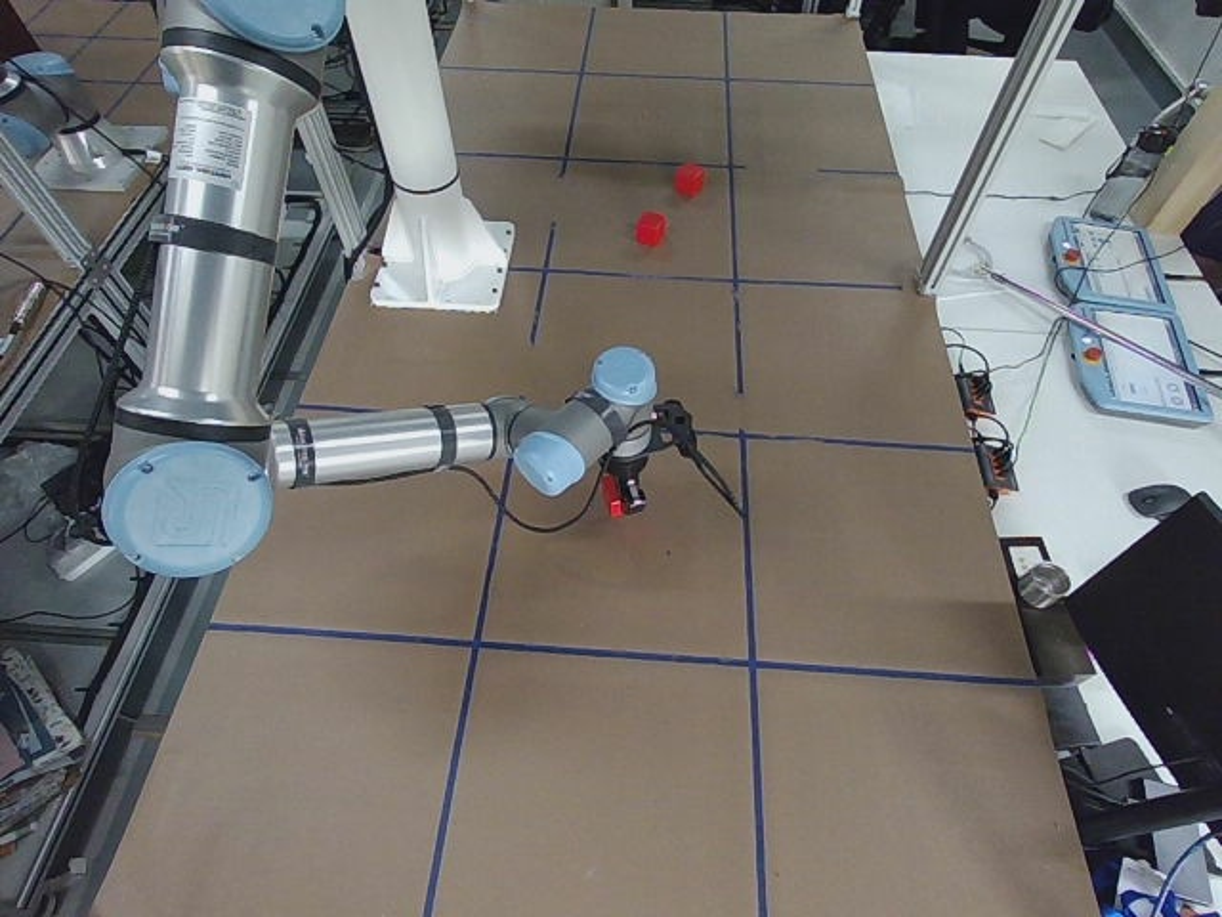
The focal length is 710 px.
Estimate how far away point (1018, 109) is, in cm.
110.8
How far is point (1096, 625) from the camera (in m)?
0.96
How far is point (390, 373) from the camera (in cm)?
132.0
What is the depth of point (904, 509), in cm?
115.3
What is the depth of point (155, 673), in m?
1.84
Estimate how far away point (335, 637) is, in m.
1.03
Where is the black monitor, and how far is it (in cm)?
(1152, 619), 85.8 cm
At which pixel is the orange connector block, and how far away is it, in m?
(974, 384), 1.387 m
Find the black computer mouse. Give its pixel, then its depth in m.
(1158, 501), 1.258 m
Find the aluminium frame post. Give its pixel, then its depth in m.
(1049, 29), 1.017 m
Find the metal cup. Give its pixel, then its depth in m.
(1043, 585), 1.085 m
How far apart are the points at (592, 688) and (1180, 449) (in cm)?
122.1
